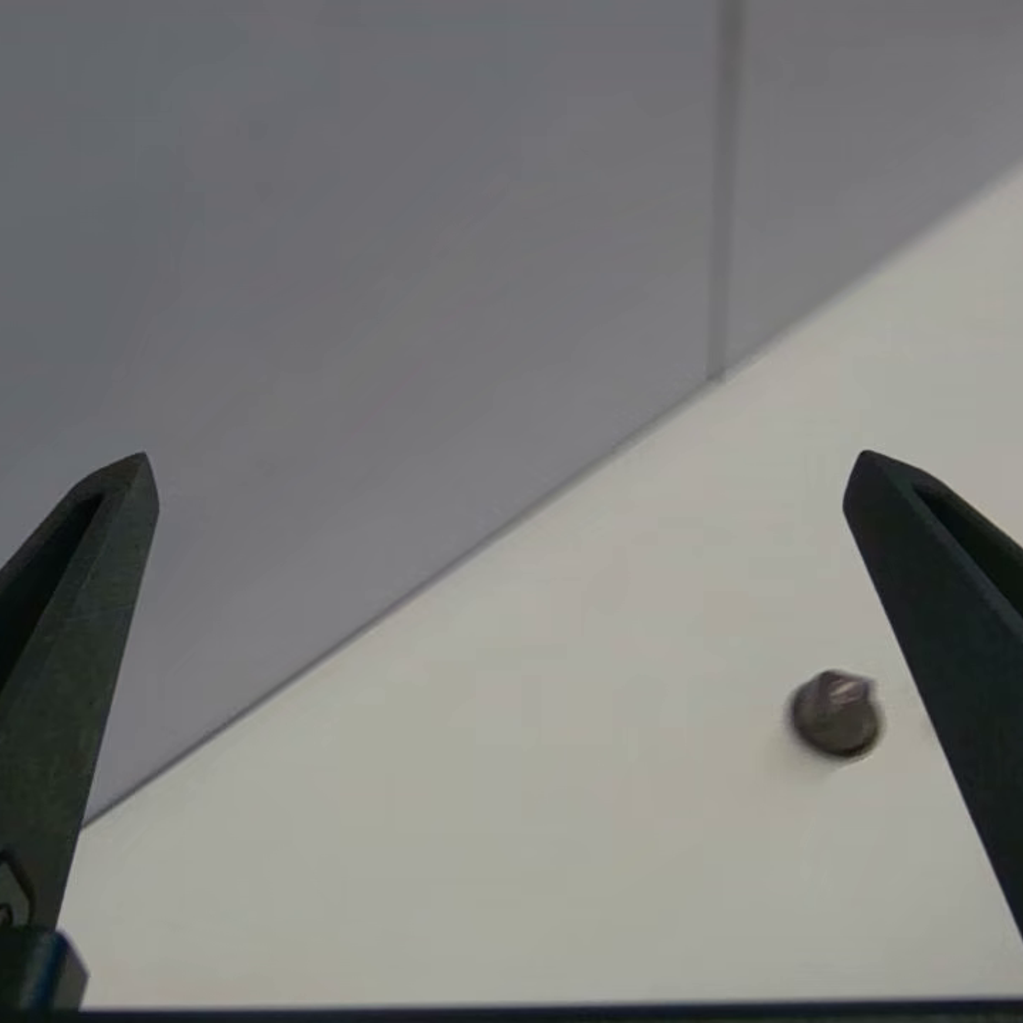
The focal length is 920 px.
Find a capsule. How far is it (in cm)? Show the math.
Position in the image: (836, 711)
Opposite edges: (835, 669), (835, 756)
Span in pixels = 756 - 669 = 87 px
Physical span ≈ 3.4 cm
Distance = focal length * physical span / span in pixels = 920 * 3.4 / 87 = 36.0 cm
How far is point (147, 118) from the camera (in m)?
0.263
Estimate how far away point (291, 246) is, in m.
0.313
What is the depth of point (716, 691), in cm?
39.8
